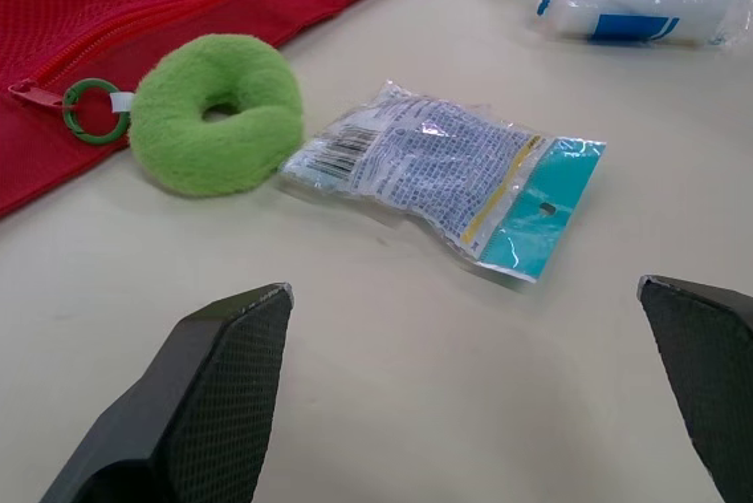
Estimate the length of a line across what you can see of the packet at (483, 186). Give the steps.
True span: about 9.1 cm
Edge pixels: (323, 135), (571, 215)
Apparent span = sqrt((571 - 323)^2 + (215 - 135)^2) = 261 px
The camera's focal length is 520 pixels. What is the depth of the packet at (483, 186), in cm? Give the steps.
Depth = focal length * true span / apparent span = 520 * 9.1 / 261 = 18.1 cm
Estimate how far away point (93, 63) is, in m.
0.19
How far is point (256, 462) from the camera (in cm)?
7.9
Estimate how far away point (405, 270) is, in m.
0.16
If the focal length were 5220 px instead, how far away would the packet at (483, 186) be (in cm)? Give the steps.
Depth = focal length * true span / apparent span = 5220 * 9.1 / 261 = 182.0 cm
